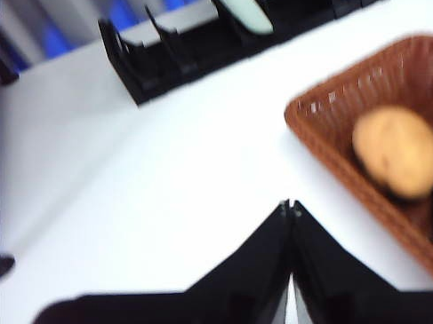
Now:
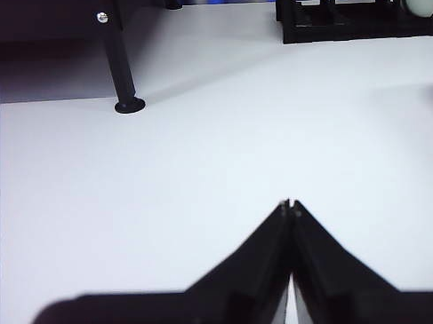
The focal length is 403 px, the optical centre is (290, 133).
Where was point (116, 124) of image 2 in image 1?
out of view
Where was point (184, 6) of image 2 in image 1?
[21, 73]
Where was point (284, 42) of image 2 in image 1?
[137, 102]
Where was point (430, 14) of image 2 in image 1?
[271, 31]
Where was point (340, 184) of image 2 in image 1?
hidden
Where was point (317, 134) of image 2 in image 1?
[185, 239]
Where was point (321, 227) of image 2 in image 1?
on the gripper
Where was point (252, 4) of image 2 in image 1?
[96, 46]
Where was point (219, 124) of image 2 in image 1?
[89, 259]
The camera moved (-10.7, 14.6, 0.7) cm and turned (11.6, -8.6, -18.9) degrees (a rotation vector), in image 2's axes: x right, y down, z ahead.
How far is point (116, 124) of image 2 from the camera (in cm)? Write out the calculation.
Same point in image 1: out of view, so can't triangulate
Depth ≈ 37.9 cm
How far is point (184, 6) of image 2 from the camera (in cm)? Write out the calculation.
Same point in image 1: (21, 73)
Lens distortion: small
Without the rotation = (21, 73) rotated by (-11.6, 8.6, 18.9) degrees = (123, 89)
Shift in y = 89 − 6 = 83 px
Pixels from centre = 89 − 133 = -44 px
Depth = (focal length × move down − pixels from centre × move ahead) ÷ shift = (403 × 14.6 − (-44) × 0.7) ÷ 83 = (5883.8 − (-30.8)) ÷ 83 = 5914.6 ÷ 83 = 71.3 cm
